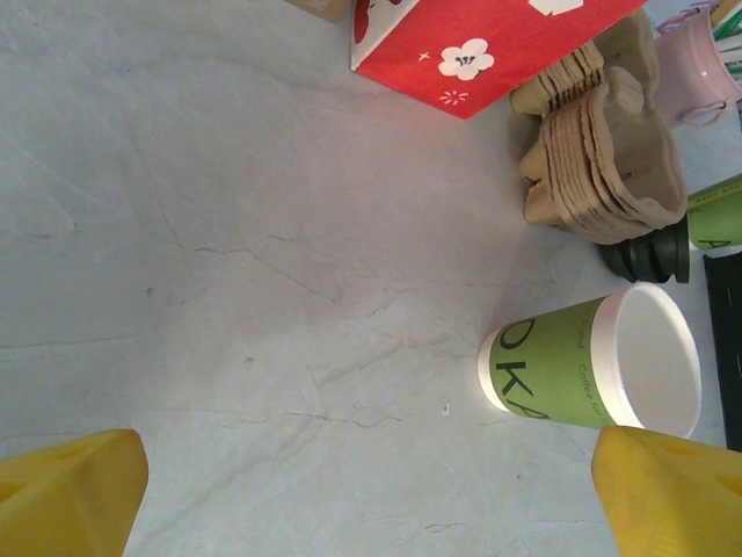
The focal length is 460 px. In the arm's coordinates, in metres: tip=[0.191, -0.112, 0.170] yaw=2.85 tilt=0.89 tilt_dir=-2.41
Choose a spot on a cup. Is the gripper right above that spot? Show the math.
Cup: at (554, 364)
Where the gripper would land: (191, 427)
Offset right in the image ≈ 0.182 m
Offset up in the image ≈ 0.032 m
Image right, in the arm's axes = (cos(yaw), sin(yaw)) = (cos(2.85), sin(2.85)) = (-0.958, 0.287)
Image up, in the arm's axes = (-sin(yaw), cos(yaw)) = (-0.287, -0.958)
Move = offset right * image right + offset up * image up = 0.182 * (-0.958, 0.287) + 0.032 * (-0.287, -0.958) = (-0.184, 0.022) m
Goal = tip + move = (0.191, -0.112) + (-0.184, 0.022) = (0.007, -0.090) m
Distance to move = sqrt((-0.184)^2 + 0.022^2) = 0.185 m
Lined up (within 0.02 m)? 0.185 >= 0.02, so no
